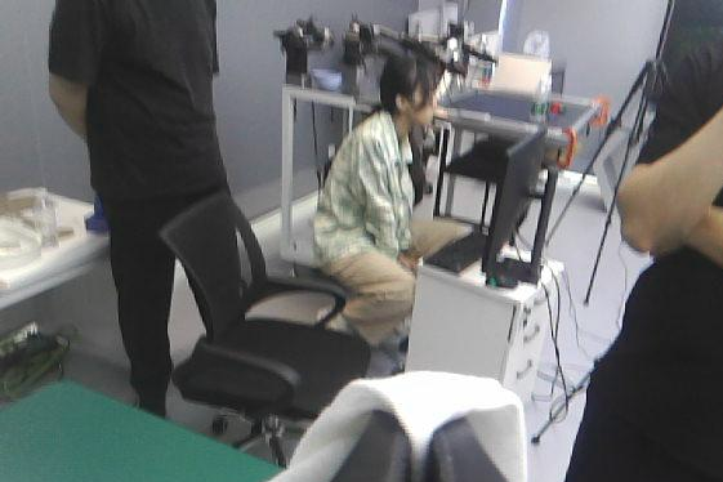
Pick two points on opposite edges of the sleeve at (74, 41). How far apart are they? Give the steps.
Real size ≈ 14.1 cm
Edge pixels: (49, 40), (104, 43)
Apparent size = √((104 − 49)² + (43 − 40)²) = 55 px
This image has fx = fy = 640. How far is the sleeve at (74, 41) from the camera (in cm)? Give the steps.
Depth = focal length × real size / apparent size = 640 × 14.1 / 55 = 164.1 cm
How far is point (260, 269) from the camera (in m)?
2.087
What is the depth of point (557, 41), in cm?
500.6
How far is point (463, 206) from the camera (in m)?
3.726
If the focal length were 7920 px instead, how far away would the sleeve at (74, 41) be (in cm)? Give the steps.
Depth = focal length × real size / apparent size = 7920 × 14.1 / 55 = 2030.4 cm
